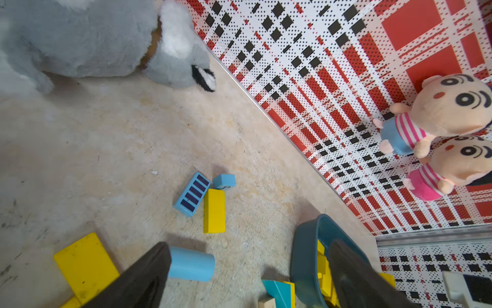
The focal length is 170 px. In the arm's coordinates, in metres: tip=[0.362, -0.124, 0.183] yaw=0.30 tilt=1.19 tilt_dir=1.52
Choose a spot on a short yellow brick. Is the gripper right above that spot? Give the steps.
Short yellow brick: pixel (214, 210)
Going straight down, the gripper lands at: (151, 263)
Error right in the image ~ 0.067 m
Error up in the image ~ 0.067 m
Image right, in the arm's axes = (cos(yaw), sin(yaw)) = (cos(0.30), sin(0.30)) = (0.955, 0.296)
Image up, in the arm's axes = (-sin(yaw), cos(yaw)) = (-0.296, 0.955)
Move = error right * image right + error up * image up = 0.067 * (0.955, 0.296) + 0.067 * (-0.296, 0.955) = (0.044, 0.084) m
Goal = tip + move = (0.362, -0.124) + (0.044, 0.084) = (0.406, -0.040) m
Length of the move = sqrt(0.044**2 + 0.084**2) = 0.095 m
Lined up (within 0.02 m)? 0.095 >= 0.02, so no
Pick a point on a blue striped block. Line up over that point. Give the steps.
Blue striped block: pixel (191, 194)
Going straight down, the gripper lands at: (151, 263)
Error right in the image ~ 0.028 m
Error up in the image ~ 0.083 m
Image right, in the arm's axes = (cos(yaw), sin(yaw)) = (cos(0.30), sin(0.30)) = (0.955, 0.296)
Image up, in the arm's axes = (-sin(yaw), cos(yaw)) = (-0.296, 0.955)
Move = error right * image right + error up * image up = 0.028 * (0.955, 0.296) + 0.083 * (-0.296, 0.955) = (0.002, 0.088) m
Goal = tip + move = (0.362, -0.124) + (0.002, 0.088) = (0.364, -0.036) m
Length of the move = sqrt(0.002**2 + 0.088**2) = 0.088 m
Lined up before moving (within 0.02 m)? 0.088 >= 0.02, so no
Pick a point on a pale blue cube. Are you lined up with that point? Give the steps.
Pale blue cube: pixel (224, 181)
Going straight down, the gripper lands at: (151, 263)
Error right in the image ~ 0.070 m
Error up in the image ~ 0.109 m
Image right, in the arm's axes = (cos(yaw), sin(yaw)) = (cos(0.30), sin(0.30)) = (0.955, 0.296)
Image up, in the arm's axes = (-sin(yaw), cos(yaw)) = (-0.296, 0.955)
Move = error right * image right + error up * image up = 0.070 * (0.955, 0.296) + 0.109 * (-0.296, 0.955) = (0.035, 0.125) m
Goal = tip + move = (0.362, -0.124) + (0.035, 0.125) = (0.397, 0.001) m
Length of the move = sqrt(0.035**2 + 0.125**2) = 0.130 m
Lined up (within 0.02 m)? 0.130 >= 0.02, so no
